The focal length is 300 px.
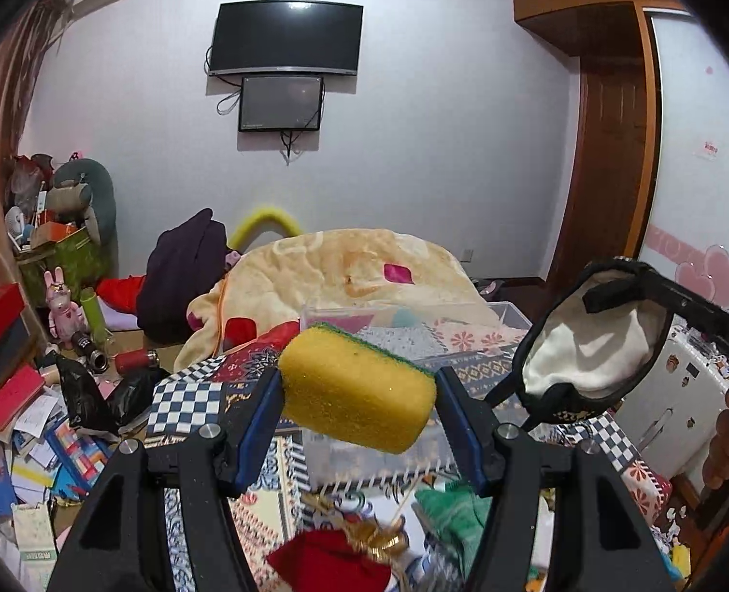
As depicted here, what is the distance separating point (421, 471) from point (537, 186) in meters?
2.27

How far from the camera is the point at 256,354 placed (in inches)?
16.95

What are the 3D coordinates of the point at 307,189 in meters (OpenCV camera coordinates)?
(-0.302, -0.562, 1.478)

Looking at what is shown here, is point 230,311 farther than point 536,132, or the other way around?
point 536,132

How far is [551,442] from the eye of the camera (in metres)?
0.25

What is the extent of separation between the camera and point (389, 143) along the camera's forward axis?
57.71 inches

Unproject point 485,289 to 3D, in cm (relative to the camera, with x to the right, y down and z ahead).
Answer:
(68.2, -3.7, 158.3)

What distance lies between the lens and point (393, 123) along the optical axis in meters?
1.41

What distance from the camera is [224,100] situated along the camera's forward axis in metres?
1.12

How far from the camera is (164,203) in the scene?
1269 millimetres

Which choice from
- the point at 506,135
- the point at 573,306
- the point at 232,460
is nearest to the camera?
the point at 232,460

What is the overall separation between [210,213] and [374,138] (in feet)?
3.16

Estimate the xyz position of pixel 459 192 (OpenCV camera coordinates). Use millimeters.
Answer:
(598, -646, 1719)

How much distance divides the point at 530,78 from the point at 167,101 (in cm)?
225.6

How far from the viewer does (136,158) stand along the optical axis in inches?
43.08

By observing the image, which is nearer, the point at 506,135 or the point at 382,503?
the point at 382,503

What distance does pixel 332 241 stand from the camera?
85.0 centimetres

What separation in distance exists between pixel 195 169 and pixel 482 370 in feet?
5.08

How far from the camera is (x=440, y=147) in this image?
60.78 inches

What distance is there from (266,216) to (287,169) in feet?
0.89

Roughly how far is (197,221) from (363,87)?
108.9cm

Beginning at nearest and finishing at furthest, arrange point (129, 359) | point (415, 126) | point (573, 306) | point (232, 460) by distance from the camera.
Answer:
1. point (232, 460)
2. point (573, 306)
3. point (129, 359)
4. point (415, 126)
